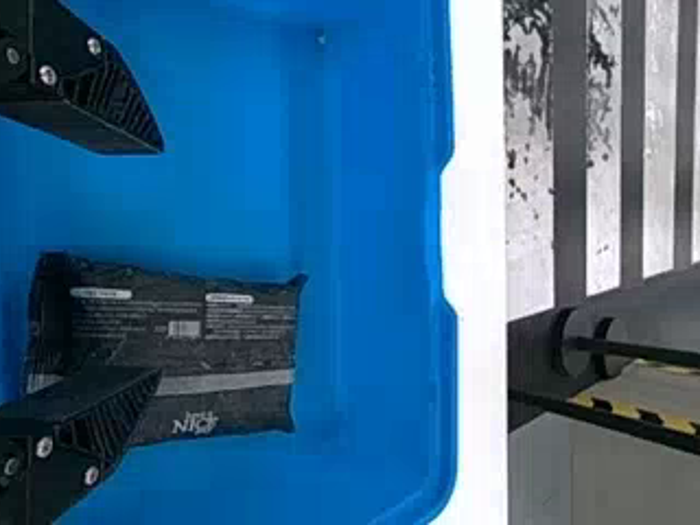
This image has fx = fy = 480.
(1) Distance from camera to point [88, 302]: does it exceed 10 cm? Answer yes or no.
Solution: yes
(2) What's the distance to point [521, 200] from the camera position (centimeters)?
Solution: 190.7 cm
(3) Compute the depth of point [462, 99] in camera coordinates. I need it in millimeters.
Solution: 390 mm
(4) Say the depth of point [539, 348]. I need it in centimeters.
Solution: 207.2 cm
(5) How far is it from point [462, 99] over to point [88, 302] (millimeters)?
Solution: 316 mm
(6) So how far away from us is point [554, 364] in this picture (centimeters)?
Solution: 217.2 cm
